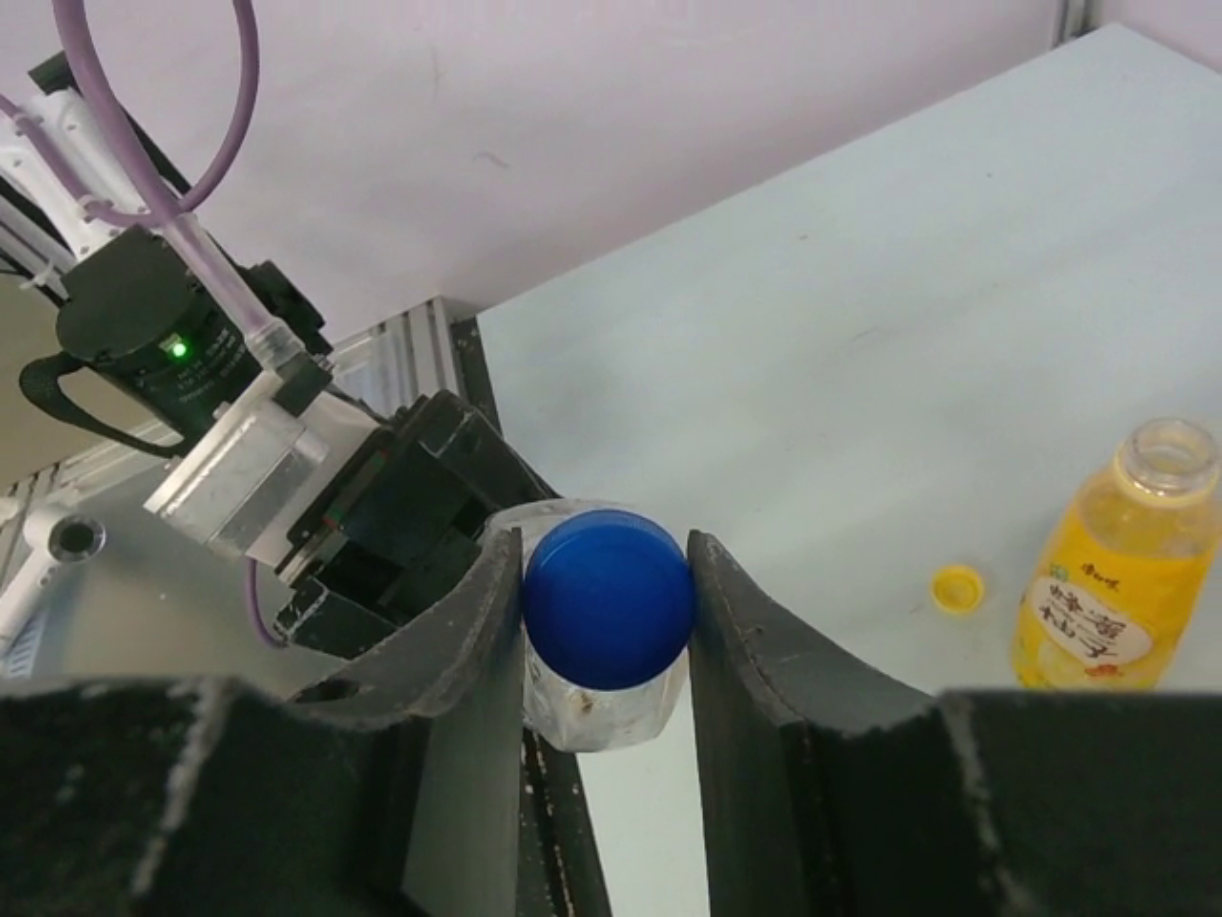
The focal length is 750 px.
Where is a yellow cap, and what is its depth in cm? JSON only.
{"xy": [957, 587], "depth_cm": 46.2}
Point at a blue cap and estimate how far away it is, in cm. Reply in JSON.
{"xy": [608, 597], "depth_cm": 12.7}
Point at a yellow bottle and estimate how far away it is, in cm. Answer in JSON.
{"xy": [1104, 610], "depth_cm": 30.6}
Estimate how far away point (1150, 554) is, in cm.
27.6
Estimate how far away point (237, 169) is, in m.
0.681
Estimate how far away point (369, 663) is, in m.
0.085
